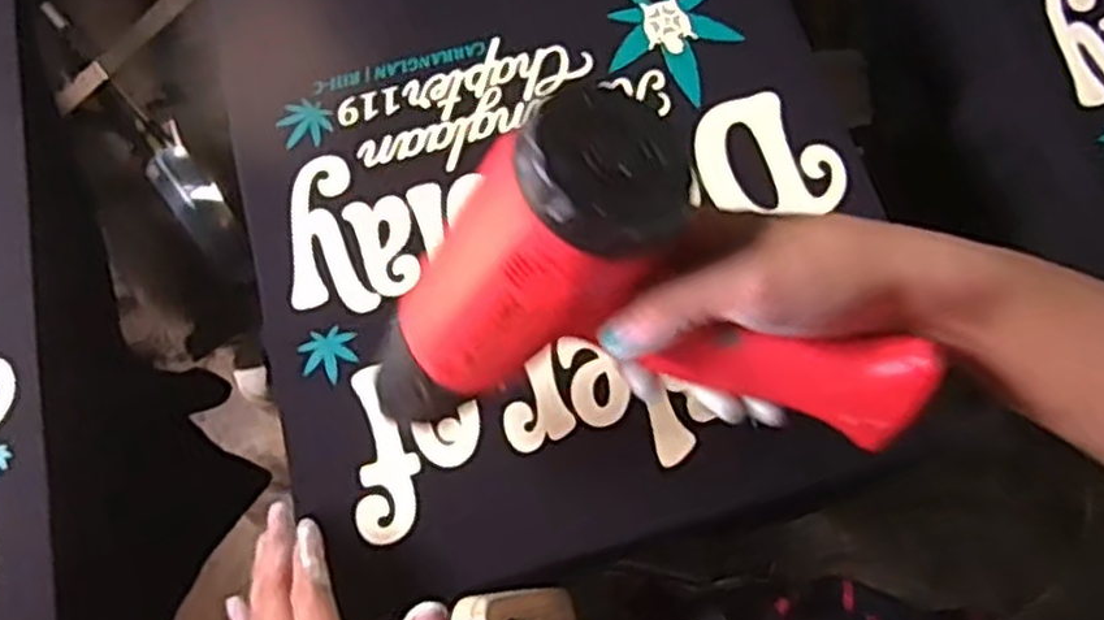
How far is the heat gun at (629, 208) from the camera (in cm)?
38.3
